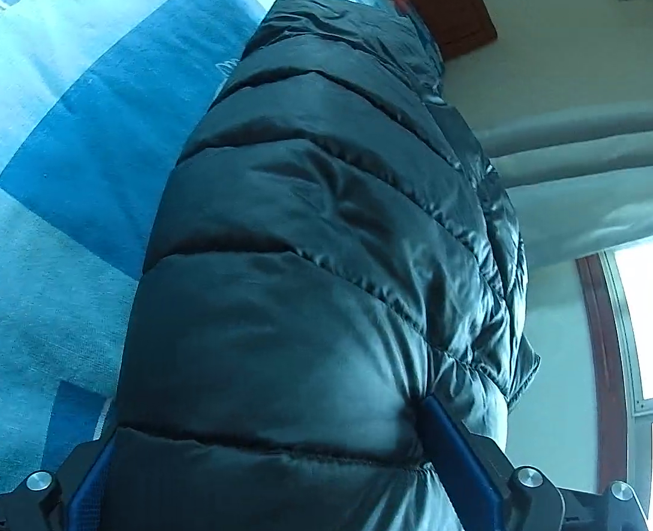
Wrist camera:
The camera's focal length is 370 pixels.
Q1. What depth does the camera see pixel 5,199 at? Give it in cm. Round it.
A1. 7

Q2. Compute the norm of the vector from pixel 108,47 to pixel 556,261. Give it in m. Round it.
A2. 0.88

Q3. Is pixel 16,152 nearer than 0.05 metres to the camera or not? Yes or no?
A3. no

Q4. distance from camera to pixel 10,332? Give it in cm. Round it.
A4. 7

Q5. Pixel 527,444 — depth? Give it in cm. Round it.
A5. 64

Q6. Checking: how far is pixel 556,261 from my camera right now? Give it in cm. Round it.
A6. 74

